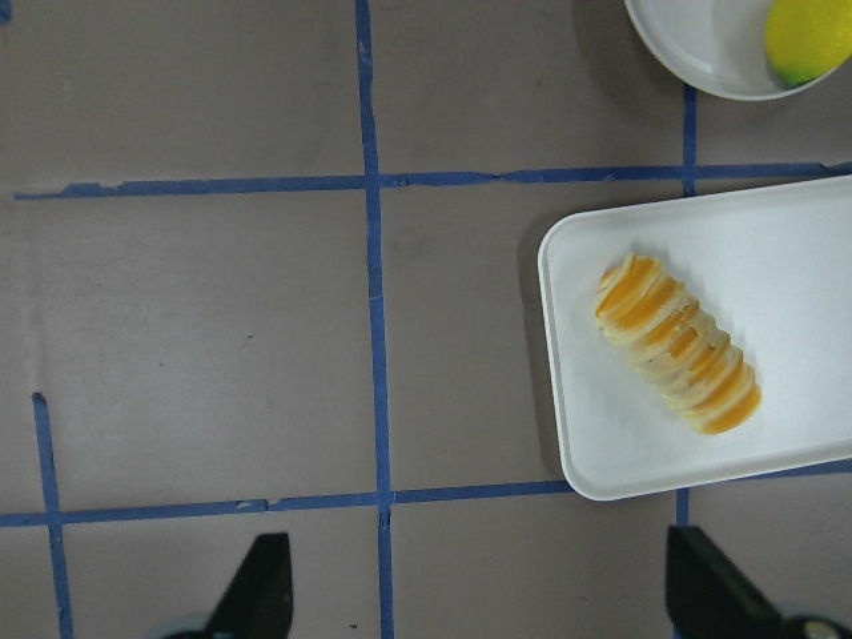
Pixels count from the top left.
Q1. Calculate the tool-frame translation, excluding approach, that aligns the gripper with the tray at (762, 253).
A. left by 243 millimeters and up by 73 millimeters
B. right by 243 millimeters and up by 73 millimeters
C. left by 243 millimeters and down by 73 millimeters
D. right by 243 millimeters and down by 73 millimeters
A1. B

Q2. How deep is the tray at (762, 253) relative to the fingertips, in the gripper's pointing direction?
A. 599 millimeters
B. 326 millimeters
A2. B

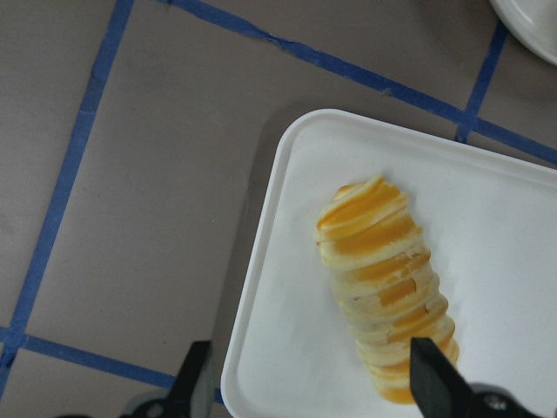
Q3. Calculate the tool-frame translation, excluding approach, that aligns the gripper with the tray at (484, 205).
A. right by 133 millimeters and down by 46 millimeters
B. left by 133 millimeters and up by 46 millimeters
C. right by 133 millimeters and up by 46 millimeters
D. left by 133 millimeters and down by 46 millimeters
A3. C

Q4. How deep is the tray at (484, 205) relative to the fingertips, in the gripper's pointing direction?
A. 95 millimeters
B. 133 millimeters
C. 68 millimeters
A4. B

